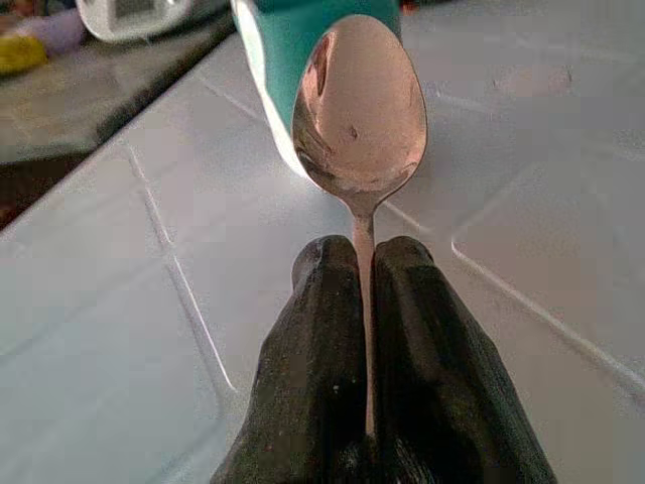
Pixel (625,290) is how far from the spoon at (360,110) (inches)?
4.4 inches
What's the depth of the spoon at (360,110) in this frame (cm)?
12.0 centimeters
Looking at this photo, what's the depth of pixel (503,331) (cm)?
13.9 centimeters
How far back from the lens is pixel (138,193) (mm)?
287 millimeters
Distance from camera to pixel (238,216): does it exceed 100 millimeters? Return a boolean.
true
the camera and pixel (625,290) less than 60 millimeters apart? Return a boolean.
false
